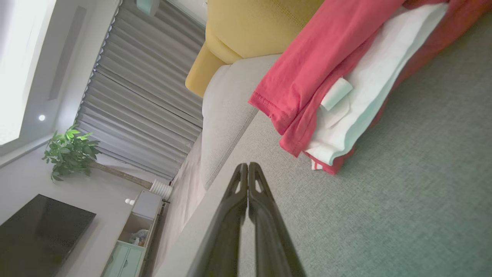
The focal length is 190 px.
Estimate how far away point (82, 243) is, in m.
2.16
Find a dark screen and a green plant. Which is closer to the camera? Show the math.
Dark screen: at (38, 230), depth ≈ 191.1 cm
Green plant: at (68, 150), depth ≈ 260.1 cm
Compare the depths: 191.1 < 260.1
Closer to the camera: dark screen
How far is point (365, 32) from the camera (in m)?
0.14
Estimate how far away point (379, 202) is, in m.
0.13
